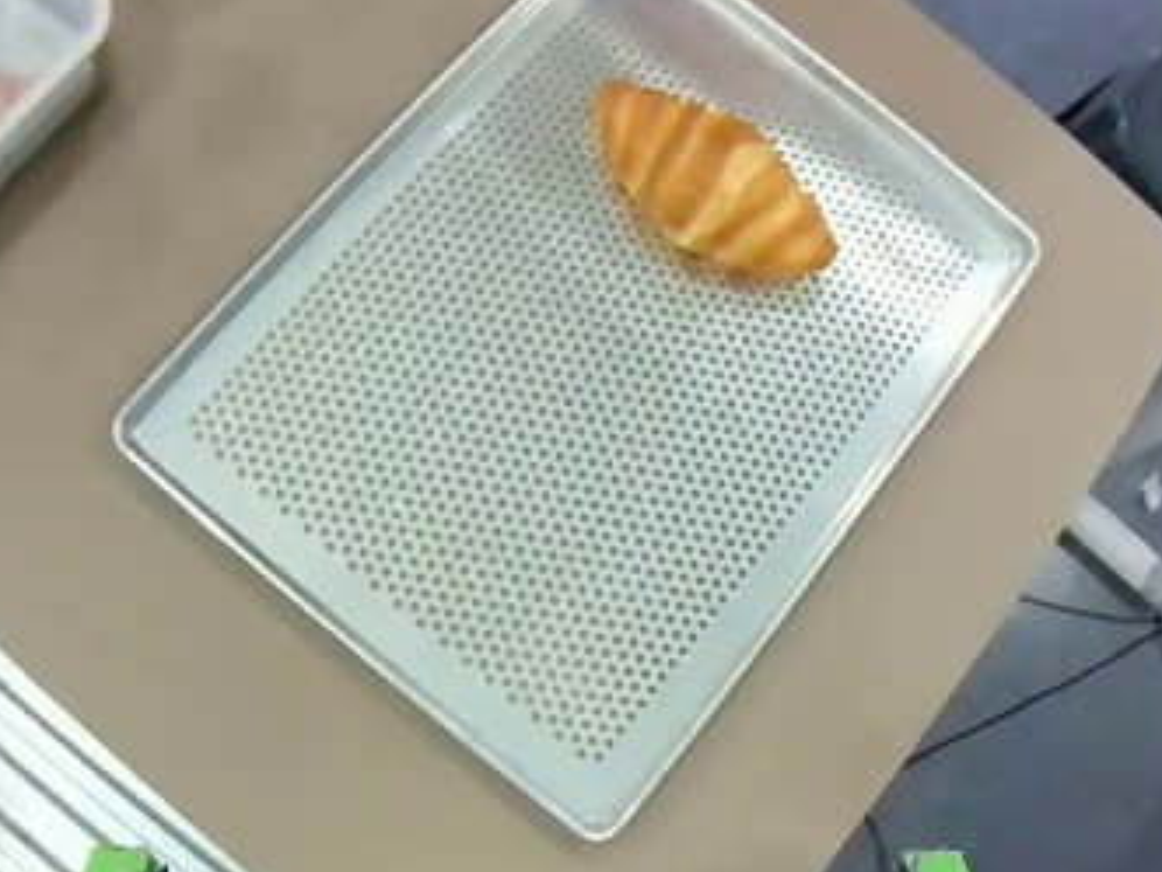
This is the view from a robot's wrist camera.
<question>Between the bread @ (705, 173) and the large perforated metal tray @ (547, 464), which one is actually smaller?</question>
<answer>the bread</answer>
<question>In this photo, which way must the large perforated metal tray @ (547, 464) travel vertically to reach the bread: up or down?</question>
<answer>up</answer>
